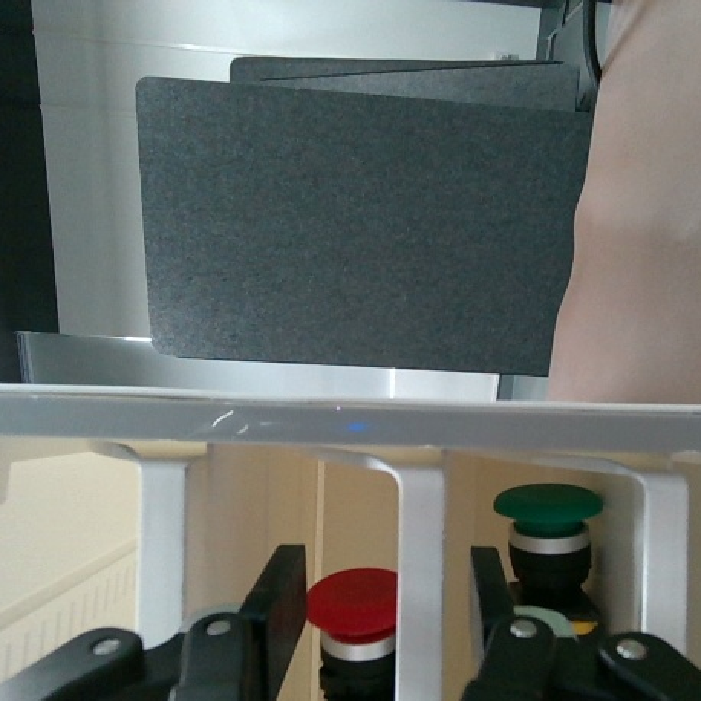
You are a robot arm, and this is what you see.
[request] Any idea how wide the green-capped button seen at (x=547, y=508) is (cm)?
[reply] approximately 1.9 cm
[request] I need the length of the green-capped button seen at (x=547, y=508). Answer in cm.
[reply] approximately 3.6 cm
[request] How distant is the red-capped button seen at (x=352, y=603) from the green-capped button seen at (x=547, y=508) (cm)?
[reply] approximately 7.2 cm
